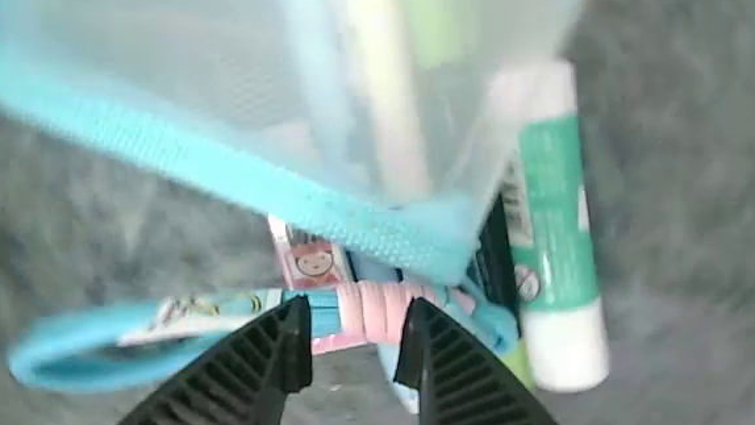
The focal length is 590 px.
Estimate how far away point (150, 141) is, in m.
0.136
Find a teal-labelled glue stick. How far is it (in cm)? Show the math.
Location: (543, 192)
Edge pixels: (529, 67), (569, 391)
Size in pixels = sqrt((569 - 529)^2 + (391 - 67)^2) = 326 px
True size: about 8.0 cm
Distance = focal length * true size / size in pixels = 590 * 8.0 / 326 = 14.5 cm
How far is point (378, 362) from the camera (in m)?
0.174
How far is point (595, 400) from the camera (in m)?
0.171
